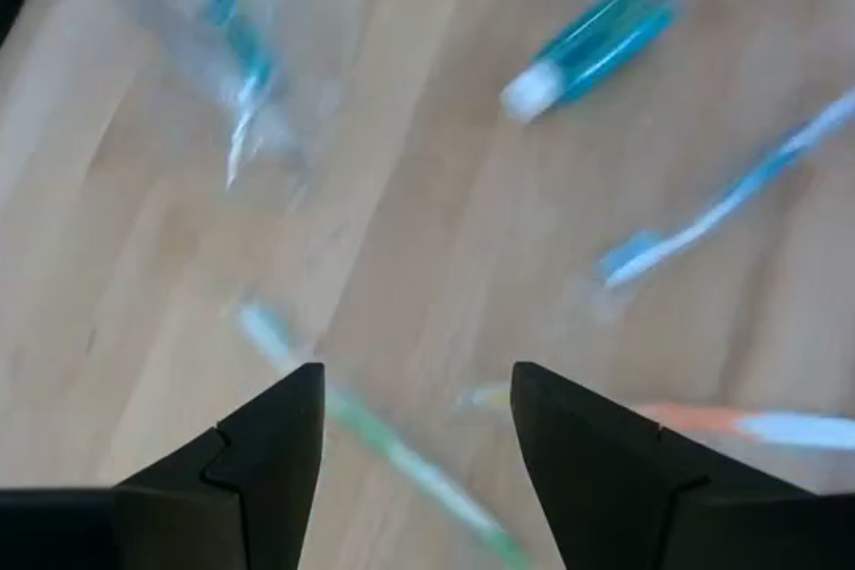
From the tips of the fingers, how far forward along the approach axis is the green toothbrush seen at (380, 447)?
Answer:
11.8 cm
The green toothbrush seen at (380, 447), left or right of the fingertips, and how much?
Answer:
0.4 cm to the left
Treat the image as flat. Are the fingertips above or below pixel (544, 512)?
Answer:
above
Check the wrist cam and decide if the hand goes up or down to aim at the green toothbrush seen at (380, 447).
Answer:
down
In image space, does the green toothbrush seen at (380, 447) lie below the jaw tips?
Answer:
yes
